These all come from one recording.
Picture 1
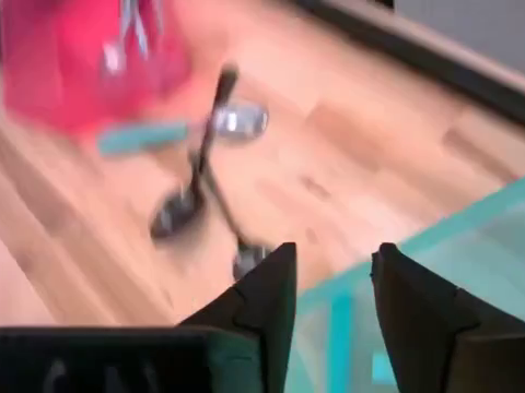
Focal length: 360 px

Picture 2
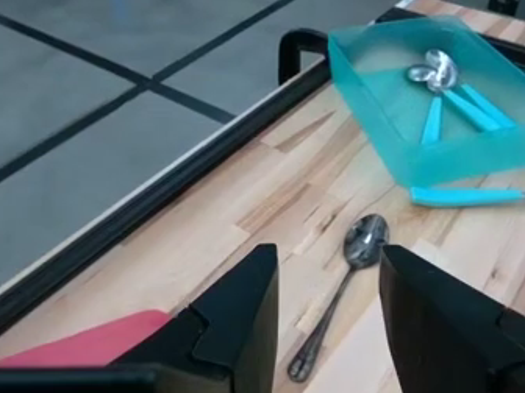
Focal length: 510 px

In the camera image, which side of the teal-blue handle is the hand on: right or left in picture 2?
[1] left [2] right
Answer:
[1]
